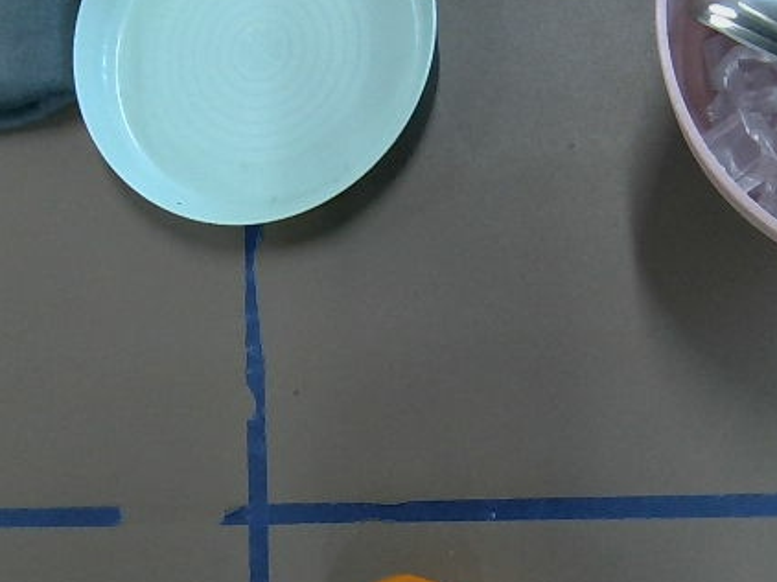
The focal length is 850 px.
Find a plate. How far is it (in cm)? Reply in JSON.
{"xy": [256, 24], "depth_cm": 43.2}
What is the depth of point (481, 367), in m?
0.40
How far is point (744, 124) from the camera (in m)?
0.33
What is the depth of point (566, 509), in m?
0.38
